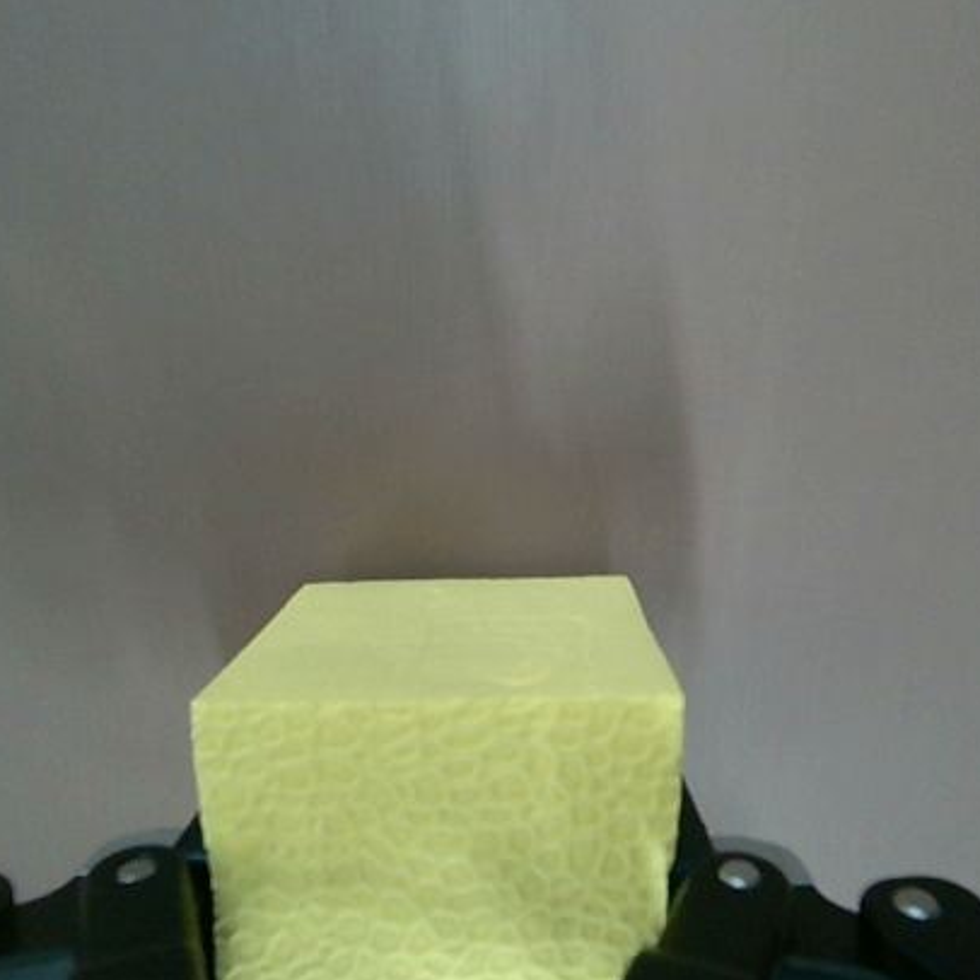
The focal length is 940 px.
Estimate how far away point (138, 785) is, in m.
0.181
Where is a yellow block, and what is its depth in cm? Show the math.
Pixel: (440, 766)
Edge pixels: (201, 804), (677, 804)
Size in the image = 677 - 201 = 476 px
Physical size ≈ 5.8 cm
Distance = focal length × physical size / size in the image = 940 × 5.8 / 476 = 11.5 cm
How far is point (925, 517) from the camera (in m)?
0.185
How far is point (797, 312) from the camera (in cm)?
17.8
